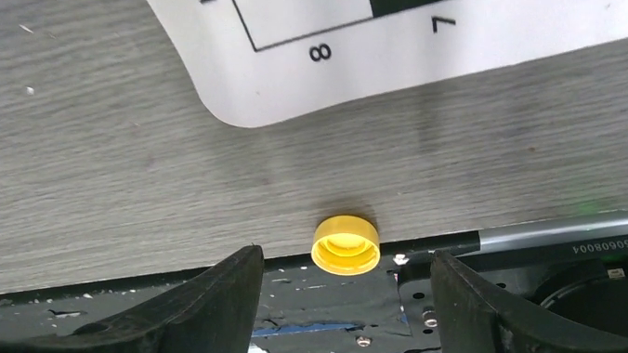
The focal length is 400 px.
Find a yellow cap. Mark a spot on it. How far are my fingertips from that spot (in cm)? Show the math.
Where the fingertips would meet: at (344, 259), depth ≈ 14.9 cm
Yellow cap: at (346, 247), depth ≈ 19.0 cm
Ahead = object depth - fingertip depth = 19.0 - 14.9 = 4.1 cm
Right of the fingertips ≈ 0.0 cm
Down from the fingertips ≈ -0.1 cm
Straight-line distance = √(ahead² + right² + down²) = √(4.1² + 0.0² + (-0.1)²) = 4.1 cm
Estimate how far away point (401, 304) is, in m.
0.228
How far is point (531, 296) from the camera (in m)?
0.201
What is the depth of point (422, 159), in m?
0.154
